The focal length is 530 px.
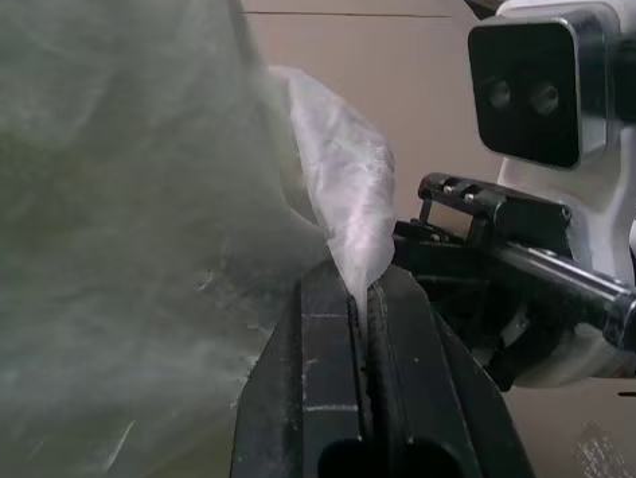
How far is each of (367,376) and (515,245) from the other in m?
0.086

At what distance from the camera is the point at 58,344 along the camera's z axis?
0.078 m

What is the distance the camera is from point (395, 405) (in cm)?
6.1

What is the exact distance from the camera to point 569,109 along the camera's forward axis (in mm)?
125

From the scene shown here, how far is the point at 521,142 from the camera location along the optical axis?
142 mm

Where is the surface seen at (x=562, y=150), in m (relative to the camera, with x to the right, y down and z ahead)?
(0.060, -0.022, 0.131)

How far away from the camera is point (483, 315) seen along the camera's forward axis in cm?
14.7

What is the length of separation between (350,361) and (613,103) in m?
0.100

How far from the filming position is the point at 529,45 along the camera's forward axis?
0.419 feet

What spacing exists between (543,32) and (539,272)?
5.6cm

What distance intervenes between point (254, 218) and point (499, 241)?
0.250 ft

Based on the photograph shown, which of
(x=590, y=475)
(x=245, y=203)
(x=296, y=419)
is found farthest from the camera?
(x=590, y=475)

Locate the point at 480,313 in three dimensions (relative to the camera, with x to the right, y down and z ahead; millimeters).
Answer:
(45, 20, 146)

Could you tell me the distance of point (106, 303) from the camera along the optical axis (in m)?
0.083

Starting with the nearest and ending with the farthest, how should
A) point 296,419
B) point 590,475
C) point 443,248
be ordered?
point 296,419 < point 443,248 < point 590,475

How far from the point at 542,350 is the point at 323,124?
9.4cm

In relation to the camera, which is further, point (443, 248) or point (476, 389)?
point (443, 248)

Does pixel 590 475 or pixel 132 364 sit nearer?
pixel 132 364

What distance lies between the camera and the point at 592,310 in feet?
0.379

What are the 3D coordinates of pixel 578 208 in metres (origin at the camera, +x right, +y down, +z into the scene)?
(0.072, -0.008, 0.147)

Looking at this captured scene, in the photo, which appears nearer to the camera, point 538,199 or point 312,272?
point 312,272

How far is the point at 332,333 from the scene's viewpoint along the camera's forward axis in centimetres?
7.0
